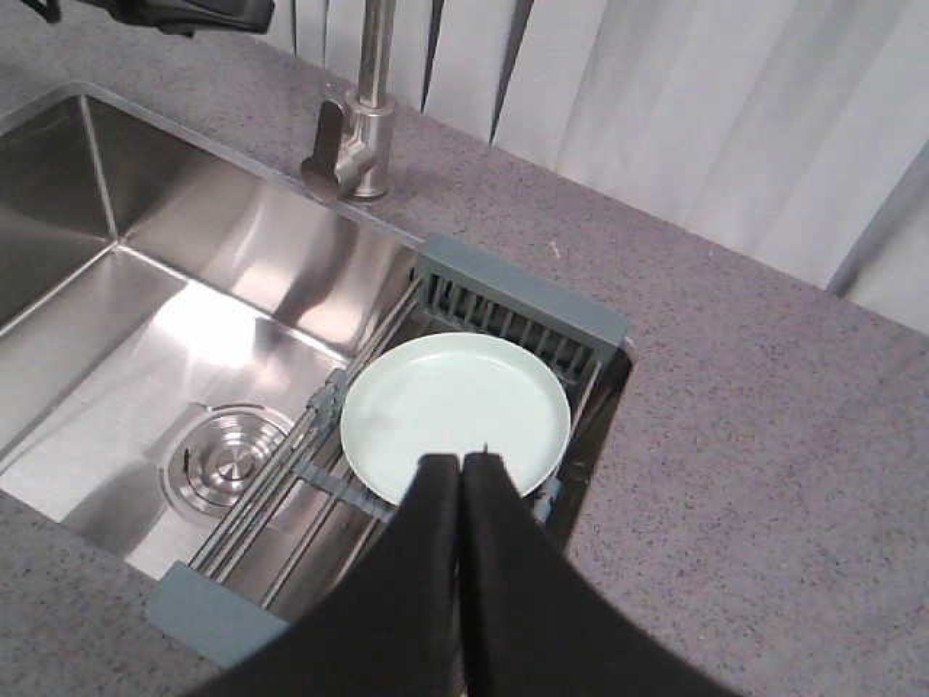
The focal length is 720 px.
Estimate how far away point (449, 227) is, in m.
0.661
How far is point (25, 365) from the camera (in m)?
0.718
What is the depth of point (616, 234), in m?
0.698
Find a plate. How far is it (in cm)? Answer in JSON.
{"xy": [446, 392], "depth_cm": 60.8}
